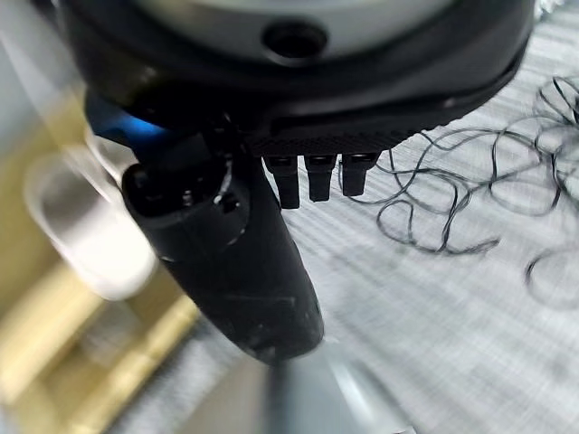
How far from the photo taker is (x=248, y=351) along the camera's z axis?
3.31 inches

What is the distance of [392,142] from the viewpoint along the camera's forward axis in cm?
7.0

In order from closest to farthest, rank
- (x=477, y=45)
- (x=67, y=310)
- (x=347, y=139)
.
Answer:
1. (x=477, y=45)
2. (x=347, y=139)
3. (x=67, y=310)

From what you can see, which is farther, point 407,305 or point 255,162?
point 407,305

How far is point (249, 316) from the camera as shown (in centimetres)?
7.5

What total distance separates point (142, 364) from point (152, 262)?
266mm

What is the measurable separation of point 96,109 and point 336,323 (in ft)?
1.672

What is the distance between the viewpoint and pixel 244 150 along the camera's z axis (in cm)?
6.2

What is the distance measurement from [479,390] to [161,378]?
554 millimetres

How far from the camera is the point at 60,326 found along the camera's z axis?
1.042ft

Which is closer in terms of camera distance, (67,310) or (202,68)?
(202,68)

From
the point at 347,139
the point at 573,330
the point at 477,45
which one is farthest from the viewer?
the point at 573,330

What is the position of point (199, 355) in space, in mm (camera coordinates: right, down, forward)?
(-172, 254, 535)

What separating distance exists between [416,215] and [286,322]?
21.56 inches

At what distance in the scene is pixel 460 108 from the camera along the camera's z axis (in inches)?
2.23

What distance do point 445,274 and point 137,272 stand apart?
497mm

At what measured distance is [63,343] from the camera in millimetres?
328

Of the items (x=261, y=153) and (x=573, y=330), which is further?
(x=573, y=330)

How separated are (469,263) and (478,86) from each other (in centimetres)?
54.3

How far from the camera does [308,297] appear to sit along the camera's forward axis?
8.8cm

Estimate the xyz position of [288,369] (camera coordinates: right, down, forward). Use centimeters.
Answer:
(0.0, 10.5, 20.1)

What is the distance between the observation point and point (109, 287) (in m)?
0.300

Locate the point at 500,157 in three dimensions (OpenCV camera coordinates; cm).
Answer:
(44.5, -14.3, 56.8)
